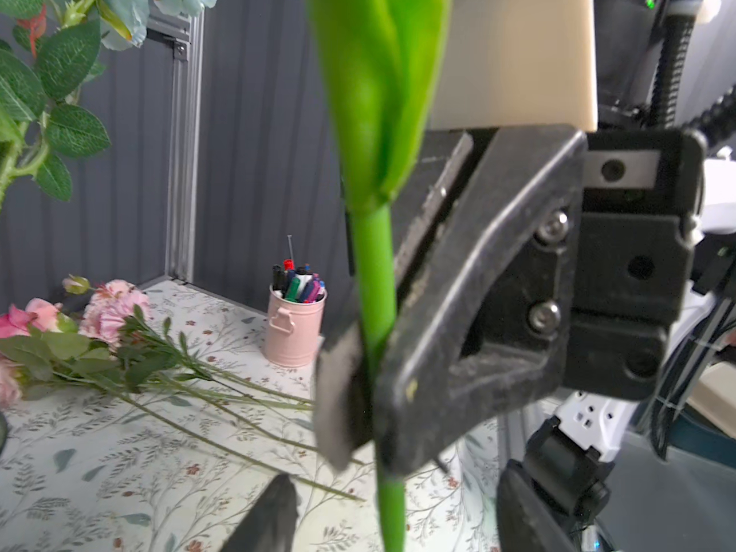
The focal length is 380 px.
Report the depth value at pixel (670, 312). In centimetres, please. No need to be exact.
Roughly 9 cm.
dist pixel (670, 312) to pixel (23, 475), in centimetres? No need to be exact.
They're about 57 cm apart.
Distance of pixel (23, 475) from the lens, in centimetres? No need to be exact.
Pixel (23, 475) sits about 42 cm away.
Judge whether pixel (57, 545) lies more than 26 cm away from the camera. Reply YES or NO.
YES
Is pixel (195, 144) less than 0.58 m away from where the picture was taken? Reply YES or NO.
NO
